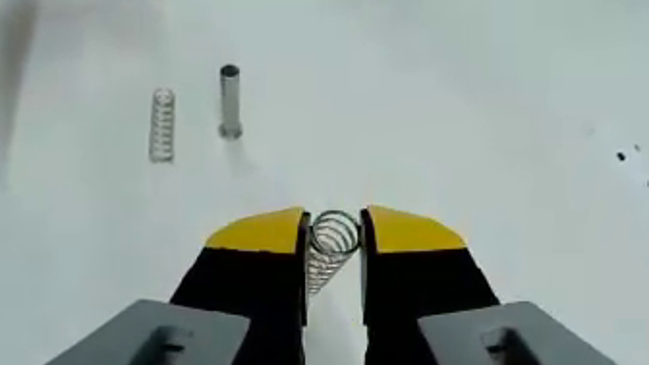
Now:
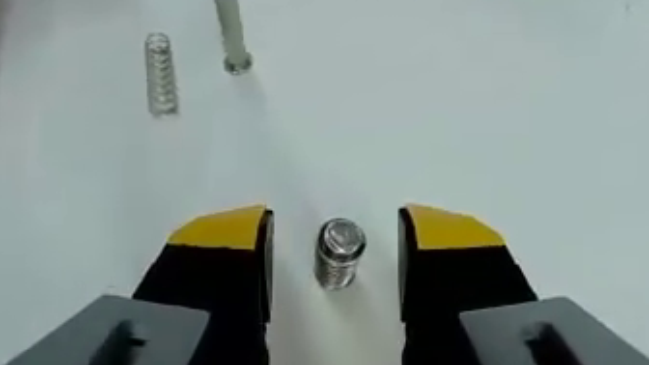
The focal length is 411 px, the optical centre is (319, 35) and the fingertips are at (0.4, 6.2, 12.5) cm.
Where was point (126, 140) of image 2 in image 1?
[124, 180]
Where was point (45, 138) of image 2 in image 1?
[57, 159]
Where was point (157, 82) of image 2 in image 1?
[158, 131]
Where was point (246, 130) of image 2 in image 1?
[228, 190]
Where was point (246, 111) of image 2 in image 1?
[231, 173]
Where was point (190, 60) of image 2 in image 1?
[189, 119]
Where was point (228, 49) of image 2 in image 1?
[224, 117]
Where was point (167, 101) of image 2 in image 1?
[165, 150]
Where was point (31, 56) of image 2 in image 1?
[54, 74]
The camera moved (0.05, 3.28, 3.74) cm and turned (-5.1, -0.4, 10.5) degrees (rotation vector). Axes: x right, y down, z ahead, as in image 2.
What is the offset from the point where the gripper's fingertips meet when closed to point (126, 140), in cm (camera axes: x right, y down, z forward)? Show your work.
In image 1: (124, 180)
Lens distortion: significant, but it mostly cancels in the depth
Without the rotation = (124, 180) rotated by (5.1, 0.4, -10.5) degrees = (159, 171)
Parallax in x = 159 - 126 = 33 px
Pixels from centre = 159 - 319 = -160 px
Depth = (focal length · move right - pixels from centre · move ahead) / parallax = (411 · 0.05 - (-160) · 3.74) / 33 = (20.55 - (-598.4)) / 33 = 618.95 / 33 = 18.8 cm
Right of the camera ≈ -9.8 cm
Down from the camera ≈ 5.3 cm
From the fingertips = (right, down, depth) - fingertips = (-9.8, 5.3, 18.8) - (0.4, 6.2, 12.5) = (-10.2, -0.9, 6.3) cm
Is that point where the fingertips would close? no
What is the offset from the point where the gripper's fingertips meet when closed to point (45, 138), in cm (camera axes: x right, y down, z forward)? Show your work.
In image 1: (57, 159)
Lens distortion: significant, but it mostly cancels in the depth
Without the rotation = (57, 159) rotated by (5.1, 0.4, -10.5) degrees = (91, 163)
Parallax in x = 91 - 45 = 46 px
Pixels from centre = 91 - 319 = -228 px
Depth = (focal length · move right - pixels from centre · move ahead) / parallax = (411 · 0.05 - (-228) · 3.74) / 46 = (20.55 - (-852.72)) / 46 = 873.27 / 46 = 19.0 cm
Right of the camera ≈ -15.6 cm
Down from the camera ≈ 5.8 cm
From the fingertips = (right, down, depth) - fingertips = (-15.6, 5.8, 19.0) - (0.4, 6.2, 12.5) = (-16.0, -0.4, 6.5) cm
Is that point where the fingertips would close? no
